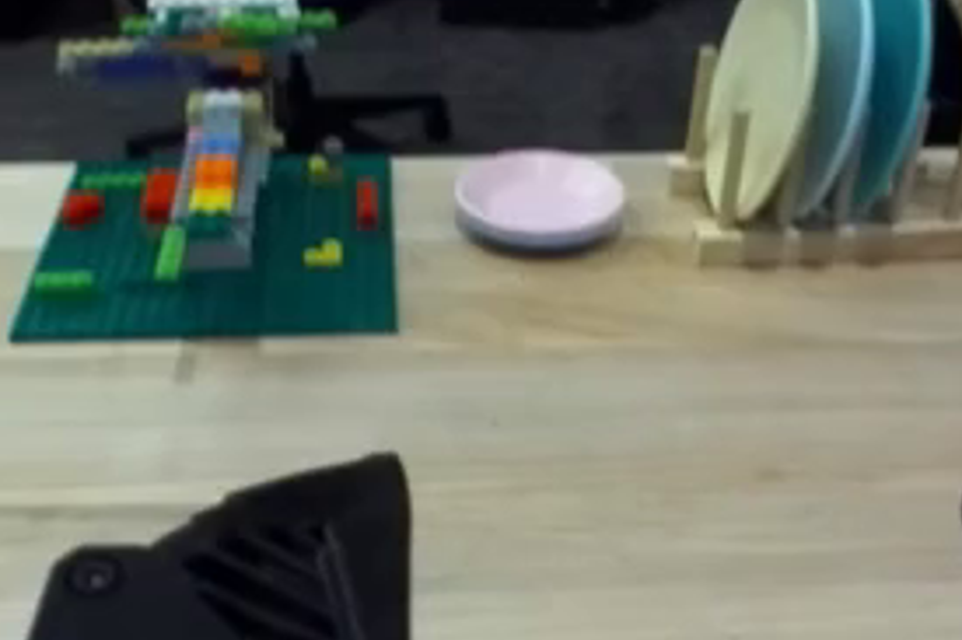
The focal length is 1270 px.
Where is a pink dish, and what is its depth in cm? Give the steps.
Location: (540, 197)
Endpoints: (456, 201), (624, 201)
Span in the image = 624 − 456 = 168 px
Actual span ≈ 7.8 cm
Distance = focal length × actual span ÷ span in the image = 1270 × 7.8 ÷ 168 = 59.0 cm
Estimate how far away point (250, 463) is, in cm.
46.2
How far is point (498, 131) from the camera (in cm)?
271.6
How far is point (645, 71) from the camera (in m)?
2.962
